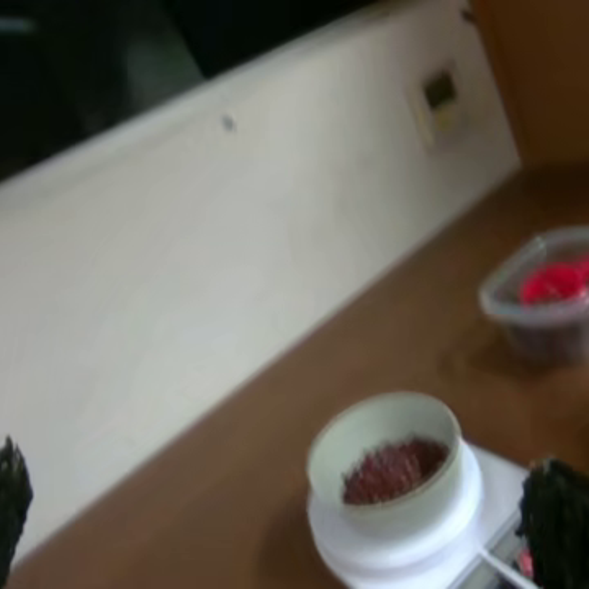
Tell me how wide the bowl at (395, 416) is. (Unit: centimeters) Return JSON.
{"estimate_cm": 11.8}
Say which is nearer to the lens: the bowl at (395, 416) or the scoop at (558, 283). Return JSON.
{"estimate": "bowl"}
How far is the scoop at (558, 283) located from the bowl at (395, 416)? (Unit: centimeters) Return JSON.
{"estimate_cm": 23.6}
